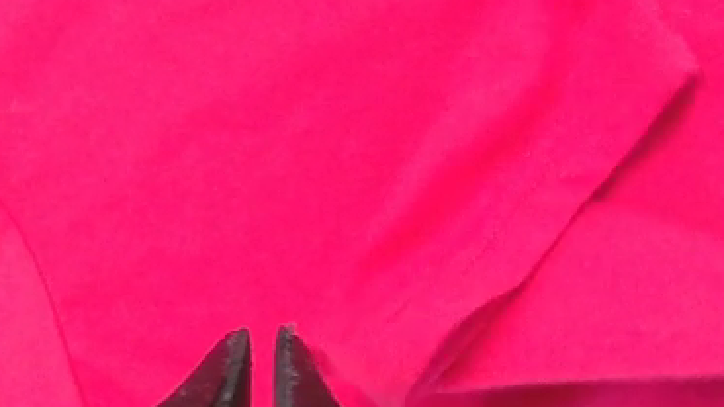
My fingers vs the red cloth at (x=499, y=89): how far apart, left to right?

I'd say 7.0 centimetres right.

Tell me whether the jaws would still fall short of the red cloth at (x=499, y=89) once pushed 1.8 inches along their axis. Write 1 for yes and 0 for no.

1

